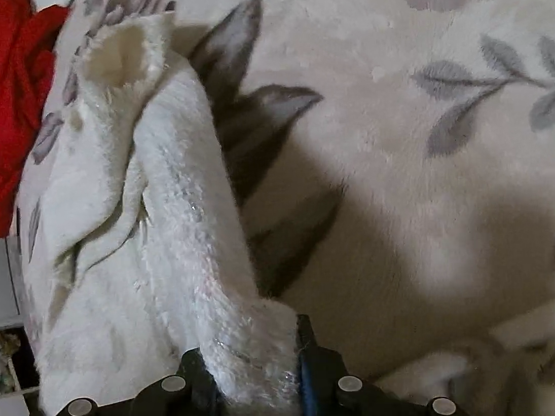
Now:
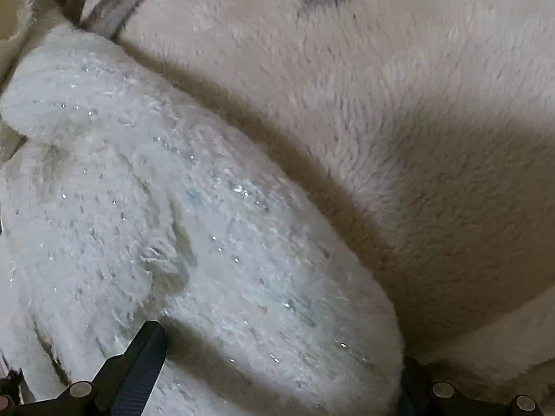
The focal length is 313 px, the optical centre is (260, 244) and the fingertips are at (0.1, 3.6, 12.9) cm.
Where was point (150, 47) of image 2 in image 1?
[321, 149]
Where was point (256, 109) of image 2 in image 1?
[399, 215]
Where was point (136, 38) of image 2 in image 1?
[307, 138]
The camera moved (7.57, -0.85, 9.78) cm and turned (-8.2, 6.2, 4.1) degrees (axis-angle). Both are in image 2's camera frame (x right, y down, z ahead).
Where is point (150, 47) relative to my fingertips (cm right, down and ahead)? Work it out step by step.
In image 1: (321, 149)
Lens distortion: too large to triangulate
Estimated depth ≈ 13.4 cm
Right of the camera ≈ -5.8 cm
Down from the camera ≈ -10.4 cm
Offset = (right, down, depth) - fingertips = (-5.8, -10.4, 13.4) - (0.1, 3.6, 12.9) = (-5.9, -14.0, 0.5) cm
Between the fingers? no
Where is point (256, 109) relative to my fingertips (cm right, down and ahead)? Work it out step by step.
In image 1: (399, 215)
Lens distortion: too large to triangulate
Estimated depth ≈ 11.0 cm
Right of the camera ≈ -0.1 cm
Down from the camera ≈ -5.1 cm
Offset = (right, down, depth) - fingertips = (-0.1, -5.1, 11.0) - (0.1, 3.6, 12.9) = (-0.2, -8.7, -1.9) cm
Between the fingers? no
